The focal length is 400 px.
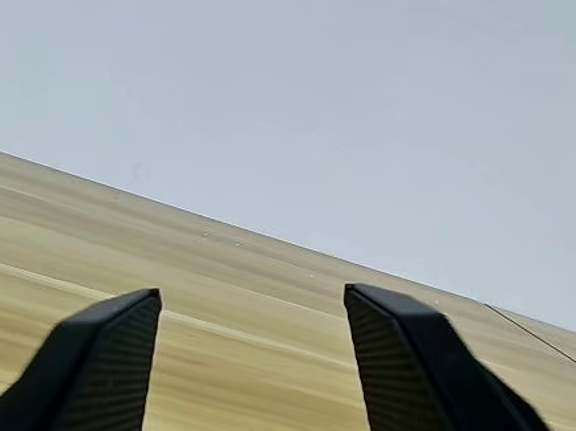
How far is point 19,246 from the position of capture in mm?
347

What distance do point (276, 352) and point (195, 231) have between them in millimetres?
286

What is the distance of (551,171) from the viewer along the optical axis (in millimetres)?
609

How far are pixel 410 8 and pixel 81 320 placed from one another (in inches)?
24.11

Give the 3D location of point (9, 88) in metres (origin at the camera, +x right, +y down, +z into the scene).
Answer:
(-0.408, -0.186, 0.590)

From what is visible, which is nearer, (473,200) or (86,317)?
(86,317)

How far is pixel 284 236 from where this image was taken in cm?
64.7

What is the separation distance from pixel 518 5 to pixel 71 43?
605 millimetres

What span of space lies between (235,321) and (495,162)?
471mm

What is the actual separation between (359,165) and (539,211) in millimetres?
276

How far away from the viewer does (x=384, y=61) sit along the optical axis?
0.586 metres

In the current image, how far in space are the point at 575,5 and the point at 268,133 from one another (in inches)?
16.74

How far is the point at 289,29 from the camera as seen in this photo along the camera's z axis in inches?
22.74

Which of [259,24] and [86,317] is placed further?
[259,24]

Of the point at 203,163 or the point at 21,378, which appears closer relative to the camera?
the point at 21,378

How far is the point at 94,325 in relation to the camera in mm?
68

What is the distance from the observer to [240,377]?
0.273m

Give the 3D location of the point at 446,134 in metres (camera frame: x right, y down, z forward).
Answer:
(0.228, -0.115, 0.608)

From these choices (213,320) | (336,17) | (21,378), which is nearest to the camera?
(21,378)

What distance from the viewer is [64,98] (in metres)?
0.596

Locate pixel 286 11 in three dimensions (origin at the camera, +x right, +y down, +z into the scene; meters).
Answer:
(-0.004, -0.274, 0.573)

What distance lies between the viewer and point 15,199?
44.9cm

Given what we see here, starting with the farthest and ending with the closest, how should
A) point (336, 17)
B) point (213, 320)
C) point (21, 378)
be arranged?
point (336, 17), point (213, 320), point (21, 378)
